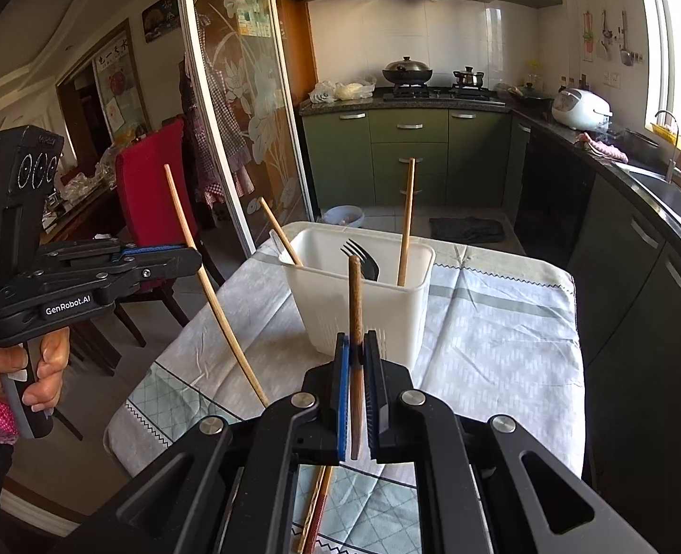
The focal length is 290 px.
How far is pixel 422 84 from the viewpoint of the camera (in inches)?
58.80

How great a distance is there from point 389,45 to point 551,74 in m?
1.159

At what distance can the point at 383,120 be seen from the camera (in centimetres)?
149.3

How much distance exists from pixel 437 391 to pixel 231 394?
0.849 ft

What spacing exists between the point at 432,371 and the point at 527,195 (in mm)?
1399

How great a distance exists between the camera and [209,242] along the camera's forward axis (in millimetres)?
2053

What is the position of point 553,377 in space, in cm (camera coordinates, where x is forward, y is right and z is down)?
(28.2, 26.9, 13.0)

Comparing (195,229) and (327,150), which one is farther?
(327,150)

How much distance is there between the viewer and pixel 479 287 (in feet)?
1.376

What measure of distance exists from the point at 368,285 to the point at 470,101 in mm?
1640

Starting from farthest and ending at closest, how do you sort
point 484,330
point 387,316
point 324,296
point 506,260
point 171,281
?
point 171,281
point 506,260
point 484,330
point 324,296
point 387,316

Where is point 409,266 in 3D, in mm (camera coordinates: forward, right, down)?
(277, 66, -10)

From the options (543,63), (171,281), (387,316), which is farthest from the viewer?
(543,63)

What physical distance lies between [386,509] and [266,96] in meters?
1.493

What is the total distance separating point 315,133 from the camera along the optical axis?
1602 millimetres

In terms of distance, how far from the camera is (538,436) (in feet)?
0.772

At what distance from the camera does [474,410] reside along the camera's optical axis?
0.282 metres

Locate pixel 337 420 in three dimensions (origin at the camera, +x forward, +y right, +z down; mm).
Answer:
(73, -1, 39)

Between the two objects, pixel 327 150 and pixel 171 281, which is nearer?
pixel 171 281

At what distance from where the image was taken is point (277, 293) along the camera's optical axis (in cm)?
47.6

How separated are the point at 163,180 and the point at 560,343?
1.288m

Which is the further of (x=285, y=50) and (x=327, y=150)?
(x=327, y=150)

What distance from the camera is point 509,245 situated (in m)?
1.535
